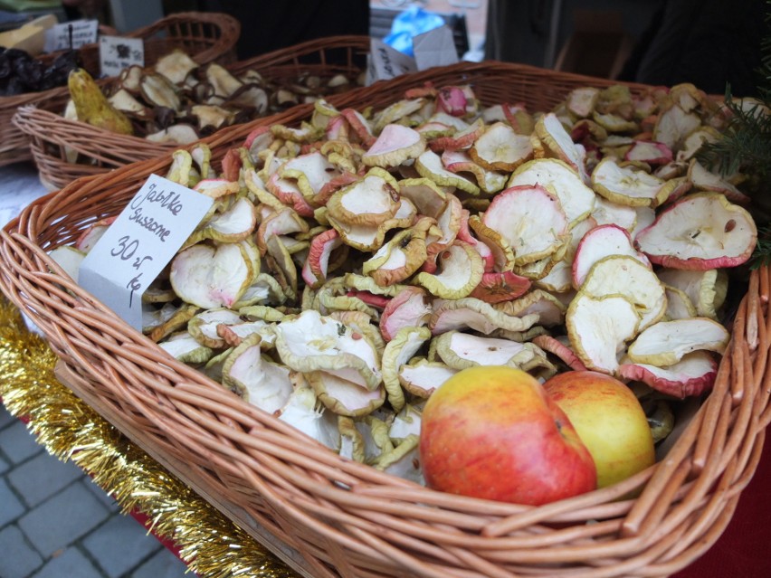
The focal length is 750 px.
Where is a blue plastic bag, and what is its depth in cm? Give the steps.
Location: (411, 28)
Edge pixels: (388, 44), (433, 13)
Size in pixels = √((433 − 388)² + (44 − 13)²) = 55 px
True size ≈ 12.5 cm
Depth = focal length × true size ÷ size in pixels = 750 × 12.5 ÷ 55 = 170.5 cm
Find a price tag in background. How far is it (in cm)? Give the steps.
Location: (141, 245)
Edge pixels: (101, 301), (183, 187)
Size in pixels = √((183 − 101)² + (301 − 187)²) = 140 px
True size ≈ 8.4 cm
Depth = focal length × true size ÷ size in pixels = 750 × 8.4 ÷ 140 = 45.0 cm
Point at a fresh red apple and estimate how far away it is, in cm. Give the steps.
Location: (501, 440)
Edge pixels: (423, 409), (595, 476)
Size in pixels = √((595 − 423)² + (476 − 409)²) = 185 px
True size ≈ 7.8 cm
Depth = focal length × true size ÷ size in pixels = 750 × 7.8 ÷ 185 = 31.6 cm
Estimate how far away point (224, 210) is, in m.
0.497
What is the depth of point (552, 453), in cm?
31.2
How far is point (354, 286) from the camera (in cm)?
43.4
